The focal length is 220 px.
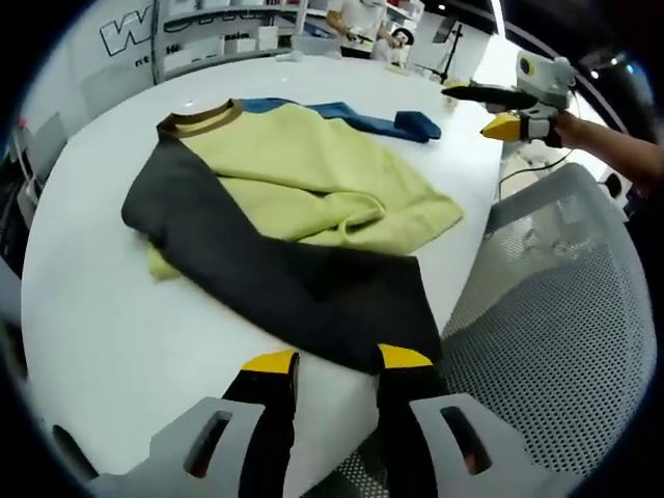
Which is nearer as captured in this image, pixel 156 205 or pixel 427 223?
pixel 156 205

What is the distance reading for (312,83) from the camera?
18.31 inches

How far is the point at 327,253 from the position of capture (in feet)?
0.500

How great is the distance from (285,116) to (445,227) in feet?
0.873

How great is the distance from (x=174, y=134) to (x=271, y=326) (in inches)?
12.10

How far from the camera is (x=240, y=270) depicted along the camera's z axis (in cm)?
13.7

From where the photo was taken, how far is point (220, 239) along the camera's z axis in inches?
5.68

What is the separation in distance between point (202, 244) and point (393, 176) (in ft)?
0.676

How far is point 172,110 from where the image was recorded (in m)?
0.304

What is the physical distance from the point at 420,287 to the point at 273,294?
0.112m

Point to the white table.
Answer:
(93, 322)

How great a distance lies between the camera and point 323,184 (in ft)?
0.641

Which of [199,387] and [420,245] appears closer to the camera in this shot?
[199,387]

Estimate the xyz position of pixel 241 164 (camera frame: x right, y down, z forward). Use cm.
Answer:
(-9.5, -8.4, 19.5)

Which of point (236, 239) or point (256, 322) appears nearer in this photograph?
point (256, 322)

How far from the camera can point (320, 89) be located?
1.419 feet

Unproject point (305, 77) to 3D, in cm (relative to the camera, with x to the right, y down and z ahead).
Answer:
(-9.2, -51.5, 51.3)

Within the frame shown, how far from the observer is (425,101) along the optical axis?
23.49 inches
